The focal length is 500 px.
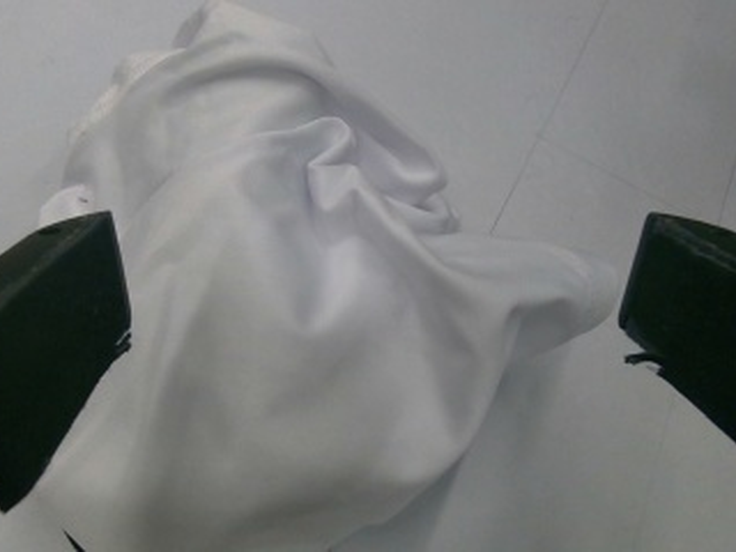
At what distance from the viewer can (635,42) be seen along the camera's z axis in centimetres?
28.6

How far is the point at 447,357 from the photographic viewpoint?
0.424 ft

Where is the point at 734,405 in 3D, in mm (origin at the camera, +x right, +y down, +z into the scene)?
(52, 18, 73)

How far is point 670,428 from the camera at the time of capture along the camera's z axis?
19.7 cm

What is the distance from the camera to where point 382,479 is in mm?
126

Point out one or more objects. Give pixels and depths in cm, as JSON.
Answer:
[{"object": "crumpled white cloth", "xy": [316, 300], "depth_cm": 12.8}]

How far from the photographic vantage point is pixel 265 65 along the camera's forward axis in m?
0.146

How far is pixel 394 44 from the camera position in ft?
0.842

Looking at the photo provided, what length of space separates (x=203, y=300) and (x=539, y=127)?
0.639 ft

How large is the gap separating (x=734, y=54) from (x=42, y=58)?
14.50 inches

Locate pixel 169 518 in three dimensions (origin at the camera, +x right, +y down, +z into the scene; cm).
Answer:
(-5.0, 6.1, 12.3)

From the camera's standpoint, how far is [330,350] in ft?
0.407

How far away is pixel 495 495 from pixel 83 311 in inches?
6.05

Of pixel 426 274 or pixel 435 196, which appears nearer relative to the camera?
pixel 426 274

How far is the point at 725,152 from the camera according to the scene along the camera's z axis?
0.263 metres

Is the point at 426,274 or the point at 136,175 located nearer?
the point at 426,274

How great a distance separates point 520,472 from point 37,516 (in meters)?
0.162
